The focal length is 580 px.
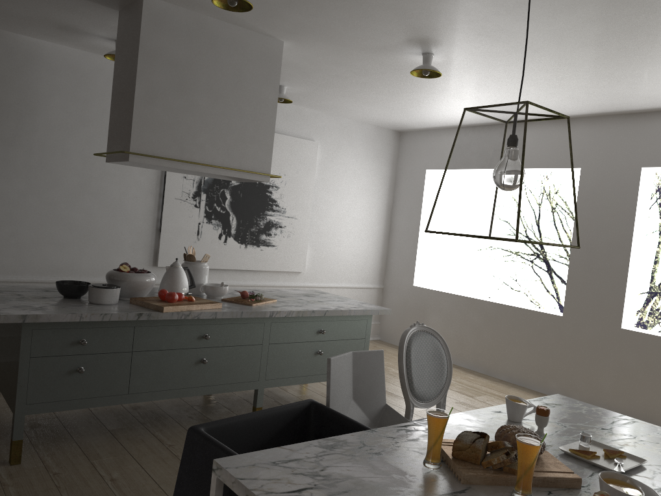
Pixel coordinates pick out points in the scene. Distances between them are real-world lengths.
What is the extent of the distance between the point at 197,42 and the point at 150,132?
1.96ft

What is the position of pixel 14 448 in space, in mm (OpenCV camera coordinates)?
(-1454, 922, 2650)

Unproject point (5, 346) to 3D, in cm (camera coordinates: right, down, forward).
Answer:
(-164, 50, 290)

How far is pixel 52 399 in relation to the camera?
273 centimetres

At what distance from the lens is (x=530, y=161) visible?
520 cm

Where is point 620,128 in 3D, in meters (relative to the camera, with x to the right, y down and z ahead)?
(2.31, -0.96, 4.59)

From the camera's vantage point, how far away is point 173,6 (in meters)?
3.18

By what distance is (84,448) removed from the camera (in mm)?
2915

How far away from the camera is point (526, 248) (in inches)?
222

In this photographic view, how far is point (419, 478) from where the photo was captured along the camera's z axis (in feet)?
5.28

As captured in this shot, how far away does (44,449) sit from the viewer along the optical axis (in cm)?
285

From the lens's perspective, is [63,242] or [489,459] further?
[63,242]

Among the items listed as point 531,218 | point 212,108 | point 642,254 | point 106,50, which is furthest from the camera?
point 531,218

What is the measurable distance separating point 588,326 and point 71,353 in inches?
153

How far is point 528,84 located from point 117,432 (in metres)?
3.45

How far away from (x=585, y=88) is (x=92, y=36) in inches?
135

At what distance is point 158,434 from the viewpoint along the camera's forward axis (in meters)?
3.19

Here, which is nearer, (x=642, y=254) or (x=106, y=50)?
(x=106, y=50)

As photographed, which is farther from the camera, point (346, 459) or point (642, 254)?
point (642, 254)

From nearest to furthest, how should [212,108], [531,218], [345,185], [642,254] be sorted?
[212,108] < [642,254] < [531,218] < [345,185]

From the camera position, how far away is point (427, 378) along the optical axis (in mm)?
2753

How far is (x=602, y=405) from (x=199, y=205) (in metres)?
3.72

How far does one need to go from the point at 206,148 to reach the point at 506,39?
1.80 m
